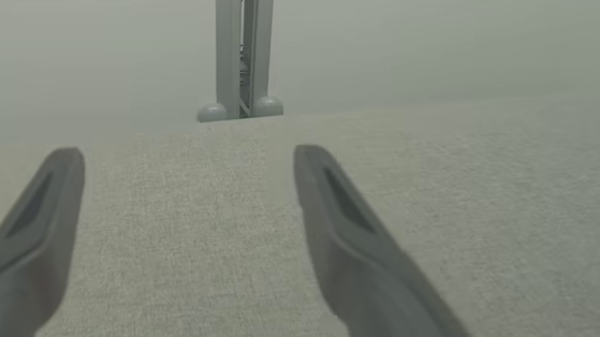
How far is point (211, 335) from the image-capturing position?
214 millimetres

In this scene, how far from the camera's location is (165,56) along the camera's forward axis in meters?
0.622

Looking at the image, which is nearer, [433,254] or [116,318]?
[116,318]

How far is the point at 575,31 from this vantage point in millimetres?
761

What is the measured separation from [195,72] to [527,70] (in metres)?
0.458

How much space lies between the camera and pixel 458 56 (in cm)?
74.0

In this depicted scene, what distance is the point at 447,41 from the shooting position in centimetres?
72.2

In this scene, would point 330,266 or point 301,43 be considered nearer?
point 330,266

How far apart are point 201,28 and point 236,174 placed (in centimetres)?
35.4

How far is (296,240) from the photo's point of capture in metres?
0.266

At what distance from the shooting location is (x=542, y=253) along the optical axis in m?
0.274

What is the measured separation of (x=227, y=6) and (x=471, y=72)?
0.353 metres

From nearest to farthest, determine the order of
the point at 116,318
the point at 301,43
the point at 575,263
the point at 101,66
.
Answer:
1. the point at 116,318
2. the point at 575,263
3. the point at 101,66
4. the point at 301,43

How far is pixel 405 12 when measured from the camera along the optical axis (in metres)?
0.684

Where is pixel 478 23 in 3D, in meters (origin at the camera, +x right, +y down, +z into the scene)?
(0.228, -0.191, 0.718)

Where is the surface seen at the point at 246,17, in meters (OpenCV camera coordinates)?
(-0.065, -0.188, 0.639)

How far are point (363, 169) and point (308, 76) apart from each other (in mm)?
395

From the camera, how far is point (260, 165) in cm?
32.9

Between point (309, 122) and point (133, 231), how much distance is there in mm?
165

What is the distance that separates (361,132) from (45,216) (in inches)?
12.26

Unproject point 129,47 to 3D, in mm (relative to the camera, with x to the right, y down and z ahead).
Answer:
(-204, -146, 602)

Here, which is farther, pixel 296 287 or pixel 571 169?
pixel 571 169

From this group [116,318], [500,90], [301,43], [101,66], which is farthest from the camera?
[500,90]
